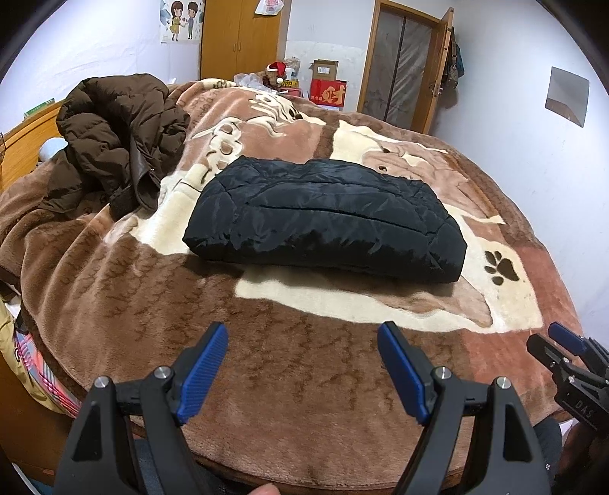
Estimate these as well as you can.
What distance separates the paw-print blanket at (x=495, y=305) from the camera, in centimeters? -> Looks like 37.5 centimeters.
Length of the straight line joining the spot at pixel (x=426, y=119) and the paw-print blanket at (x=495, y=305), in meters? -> Roughly 2.243 meters.
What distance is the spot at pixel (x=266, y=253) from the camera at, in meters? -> About 0.346 meters from the camera.
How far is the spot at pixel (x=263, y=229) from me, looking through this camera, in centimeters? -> Roughly 34.7 centimeters.
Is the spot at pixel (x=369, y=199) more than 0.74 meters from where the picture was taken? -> No
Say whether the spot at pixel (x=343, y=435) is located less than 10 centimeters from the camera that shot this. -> No
